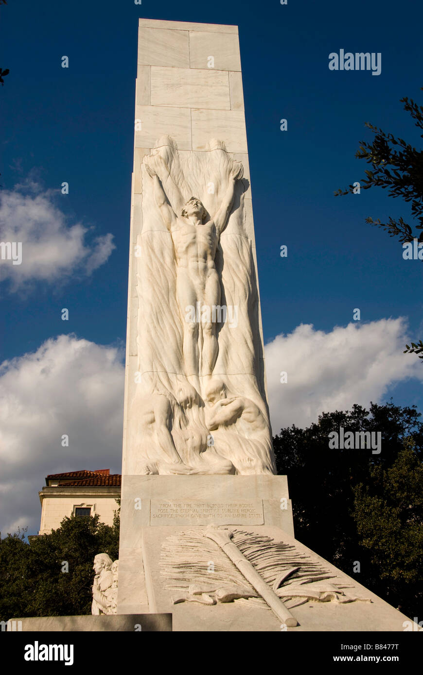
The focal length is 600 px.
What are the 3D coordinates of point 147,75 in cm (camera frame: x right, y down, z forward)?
(-131, -539, 1234)

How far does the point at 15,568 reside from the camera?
23.0 m

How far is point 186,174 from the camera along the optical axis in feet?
37.3

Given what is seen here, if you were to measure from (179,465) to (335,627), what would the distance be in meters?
3.98

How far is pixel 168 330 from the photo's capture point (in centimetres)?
989

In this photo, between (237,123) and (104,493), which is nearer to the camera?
(237,123)

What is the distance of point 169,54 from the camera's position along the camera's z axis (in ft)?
41.9

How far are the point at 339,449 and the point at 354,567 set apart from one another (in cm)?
462

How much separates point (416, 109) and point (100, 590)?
8.09 m

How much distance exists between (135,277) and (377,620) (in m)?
7.30

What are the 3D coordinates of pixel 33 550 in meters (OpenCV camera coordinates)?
(-6.81, 8.17, 23.03)

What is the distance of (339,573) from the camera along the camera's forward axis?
6.11 metres

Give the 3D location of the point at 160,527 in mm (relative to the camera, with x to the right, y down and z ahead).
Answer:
(-659, 2446, 7727)

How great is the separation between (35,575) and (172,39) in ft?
62.9

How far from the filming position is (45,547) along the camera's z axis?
23266 mm

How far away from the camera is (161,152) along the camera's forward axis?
11.3m

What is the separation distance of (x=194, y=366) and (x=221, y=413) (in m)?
0.96

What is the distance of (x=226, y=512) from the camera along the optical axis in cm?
805

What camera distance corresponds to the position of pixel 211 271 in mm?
10328
